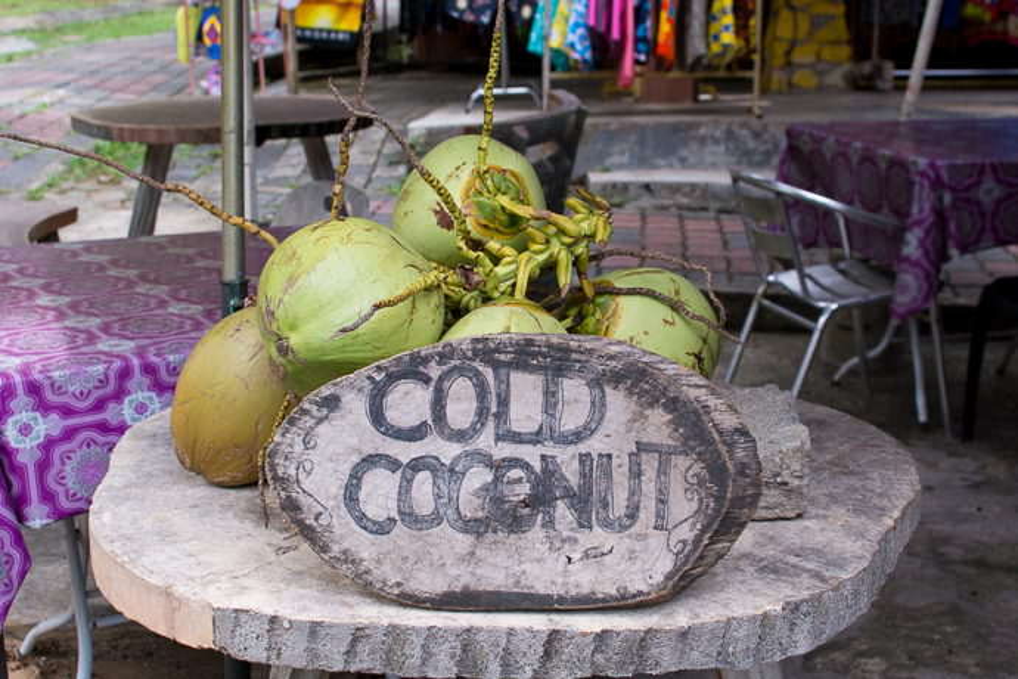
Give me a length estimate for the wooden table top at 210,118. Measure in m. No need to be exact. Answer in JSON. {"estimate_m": 0.7}
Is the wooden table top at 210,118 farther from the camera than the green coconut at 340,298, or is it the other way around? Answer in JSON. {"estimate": "wooden table top"}
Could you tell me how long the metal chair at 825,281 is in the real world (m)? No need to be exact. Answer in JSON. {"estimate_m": 0.8}
